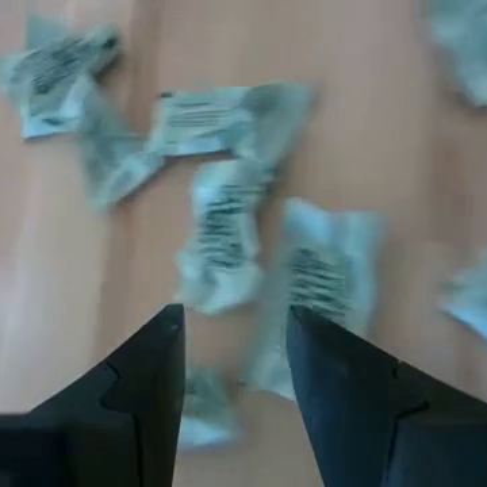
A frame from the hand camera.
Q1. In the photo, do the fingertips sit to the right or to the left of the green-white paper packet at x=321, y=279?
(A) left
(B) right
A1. A

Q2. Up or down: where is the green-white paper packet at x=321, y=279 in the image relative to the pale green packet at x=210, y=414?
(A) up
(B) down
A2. A

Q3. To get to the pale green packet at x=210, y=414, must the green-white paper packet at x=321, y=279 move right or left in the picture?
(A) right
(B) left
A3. B

